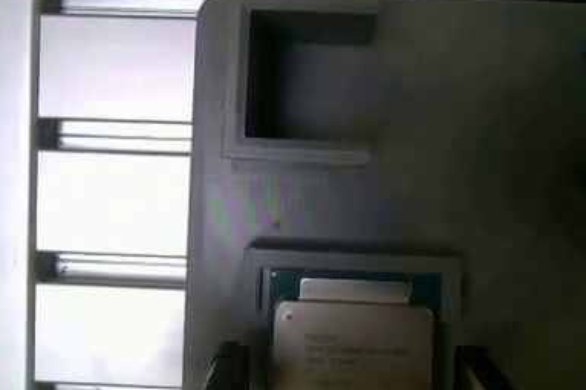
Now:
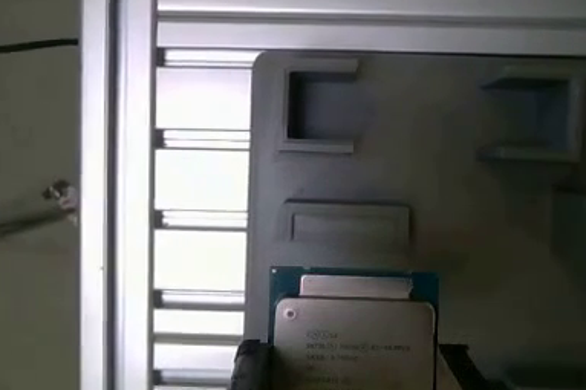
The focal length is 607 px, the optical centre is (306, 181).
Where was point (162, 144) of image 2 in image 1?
[52, 143]
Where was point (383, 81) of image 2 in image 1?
[418, 43]
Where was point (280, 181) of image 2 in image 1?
[240, 206]
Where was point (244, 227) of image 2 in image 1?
[183, 280]
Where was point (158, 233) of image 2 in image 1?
[43, 288]
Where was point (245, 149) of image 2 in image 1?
[185, 152]
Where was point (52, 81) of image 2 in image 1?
hidden
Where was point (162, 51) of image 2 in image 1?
out of view
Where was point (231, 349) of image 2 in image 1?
out of view
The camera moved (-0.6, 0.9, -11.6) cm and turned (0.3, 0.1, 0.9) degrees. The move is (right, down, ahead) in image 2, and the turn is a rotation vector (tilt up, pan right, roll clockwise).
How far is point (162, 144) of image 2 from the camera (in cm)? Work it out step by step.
Same point in image 1: (52, 143)
Lens distortion: small
With the camera's turn undone = (52, 143) rotated by (-0.3, -0.1, -0.9) degrees = (50, 150)
Shift in x = 50 − 162 = -112 px
Pixels from centre = 50 − 306 = -256 px
Depth = (focal length × move right − pixels from centre × move ahead) ÷ shift = (607 × (-0.6) − (-256) × (-11.6)) ÷ (-112) = (-364.2 − 2969.6) ÷ (-112) = -3333.8 ÷ (-112) = 29.8 cm
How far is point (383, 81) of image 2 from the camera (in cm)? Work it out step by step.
Same point in image 1: (418, 43)
Lens distortion: small
With the camera's turn undone = (418, 43) rotated by (-0.3, -0.1, -0.9) degrees = (415, 45)
Shift in y = 45 − 81 = -36 px
Pixels from centre = 45 − 181 = -136 px
Depth = (focal length × move down − pixels from centre × move ahead) ÷ shift = (607 × 0.9 − (-136) × (-11.6)) ÷ (-36) = (546.3 − 1577.6) ÷ (-36) = -1031.3 ÷ (-36) = 28.6 cm
